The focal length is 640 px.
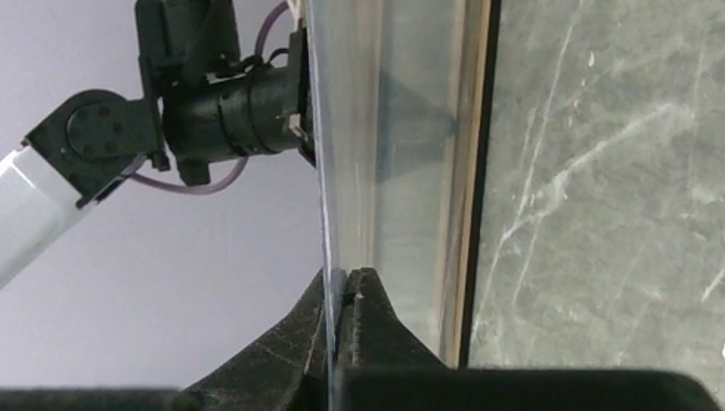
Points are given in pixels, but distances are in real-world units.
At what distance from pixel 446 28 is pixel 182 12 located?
18.2 cm

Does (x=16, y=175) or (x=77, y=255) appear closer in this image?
(x=16, y=175)

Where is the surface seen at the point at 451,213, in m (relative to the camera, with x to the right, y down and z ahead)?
(0.057, 0.005, 0.413)

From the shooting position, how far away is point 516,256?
0.35 metres

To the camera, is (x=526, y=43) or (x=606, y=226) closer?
(x=606, y=226)

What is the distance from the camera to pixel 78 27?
1.988 feet

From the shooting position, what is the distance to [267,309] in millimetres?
734

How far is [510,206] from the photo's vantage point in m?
0.35

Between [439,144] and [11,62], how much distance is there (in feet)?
1.43

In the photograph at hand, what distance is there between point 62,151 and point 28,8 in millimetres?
258

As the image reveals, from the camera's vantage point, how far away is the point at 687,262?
0.737 ft

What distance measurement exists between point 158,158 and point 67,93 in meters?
0.24

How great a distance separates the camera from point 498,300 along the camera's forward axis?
0.37 metres

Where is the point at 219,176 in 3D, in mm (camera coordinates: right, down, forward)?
(-149, -30, 673)

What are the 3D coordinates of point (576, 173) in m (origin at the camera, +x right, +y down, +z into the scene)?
(0.098, -0.014, 0.290)

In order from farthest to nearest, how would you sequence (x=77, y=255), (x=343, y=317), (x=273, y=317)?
(x=273, y=317) > (x=77, y=255) > (x=343, y=317)

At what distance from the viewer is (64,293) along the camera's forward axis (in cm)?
67.4

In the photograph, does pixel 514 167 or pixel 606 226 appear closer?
pixel 606 226

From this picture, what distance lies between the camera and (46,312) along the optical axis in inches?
26.59

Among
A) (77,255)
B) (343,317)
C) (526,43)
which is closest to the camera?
(343,317)

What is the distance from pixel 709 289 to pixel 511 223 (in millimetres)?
145

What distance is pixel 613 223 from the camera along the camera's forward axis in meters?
0.27

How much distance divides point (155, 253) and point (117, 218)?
5.4 centimetres
